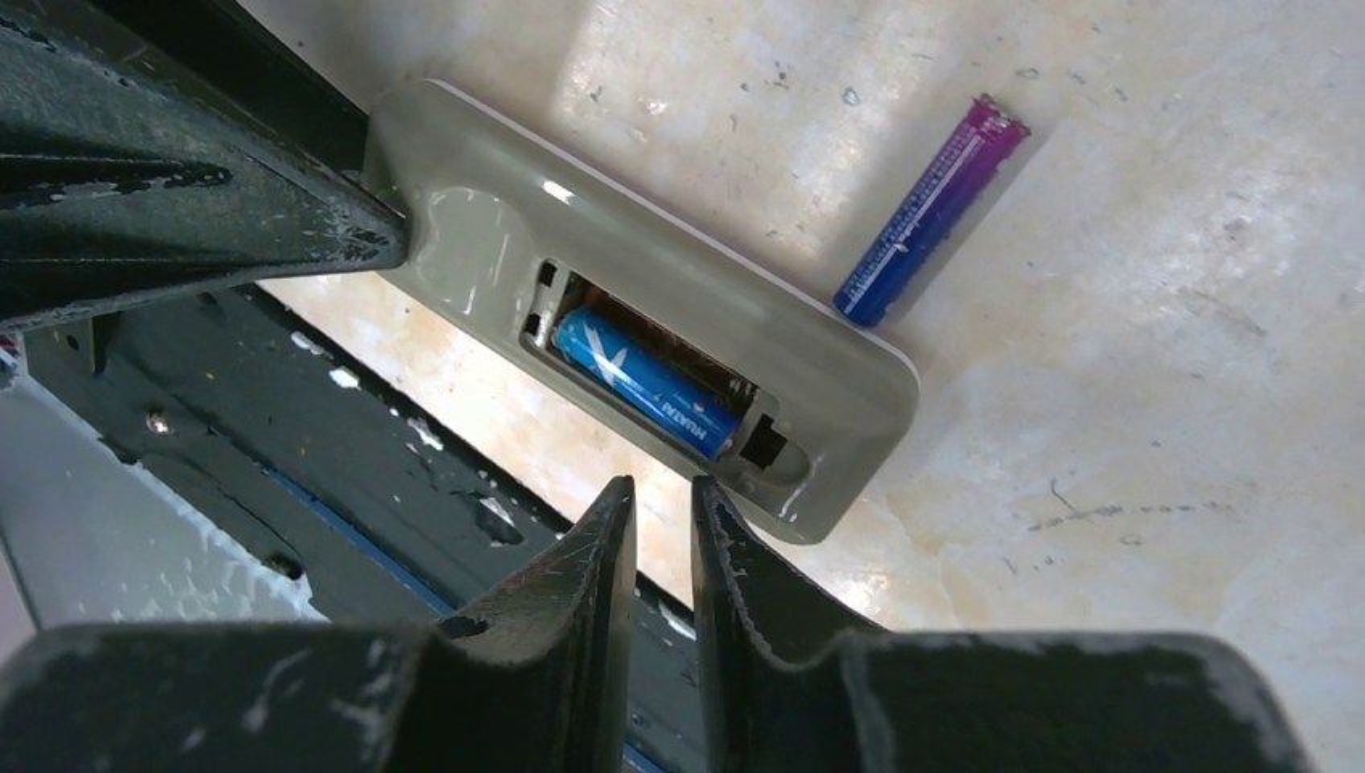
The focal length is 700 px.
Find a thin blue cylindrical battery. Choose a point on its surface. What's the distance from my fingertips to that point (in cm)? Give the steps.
Where the fingertips would meet: at (664, 487), depth ≈ 14.9 cm
Thin blue cylindrical battery: at (641, 379), depth ≈ 14.2 cm
Forward = object depth − fingertip depth = 14.2 − 14.9 = -0.7 cm
Right of the fingertips ≈ -0.4 cm
Down from the fingertips ≈ -2.3 cm
Distance = √(forward² + right² + down²) = √((-0.7)² + (-0.4)² + (-2.3)²) = 2.4 cm
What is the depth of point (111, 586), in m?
0.345
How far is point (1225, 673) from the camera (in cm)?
3.3
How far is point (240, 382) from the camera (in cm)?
23.5
